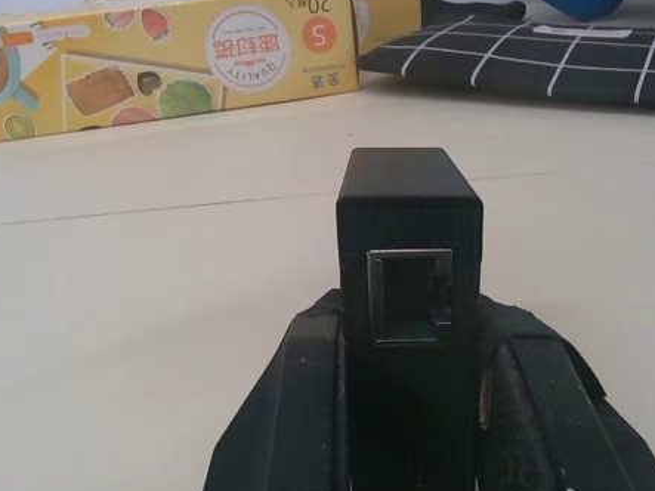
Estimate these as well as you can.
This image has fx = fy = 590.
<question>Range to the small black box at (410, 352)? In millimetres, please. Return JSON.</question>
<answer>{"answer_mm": 79}</answer>
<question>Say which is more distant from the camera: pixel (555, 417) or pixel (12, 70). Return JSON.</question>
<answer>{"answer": "pixel (12, 70)"}</answer>
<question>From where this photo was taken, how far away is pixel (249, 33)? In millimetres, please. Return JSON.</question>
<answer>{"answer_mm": 334}</answer>
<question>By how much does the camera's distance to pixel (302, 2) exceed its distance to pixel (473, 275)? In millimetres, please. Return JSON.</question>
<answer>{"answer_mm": 252}</answer>
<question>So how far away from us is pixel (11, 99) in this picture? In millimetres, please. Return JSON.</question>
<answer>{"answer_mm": 334}</answer>
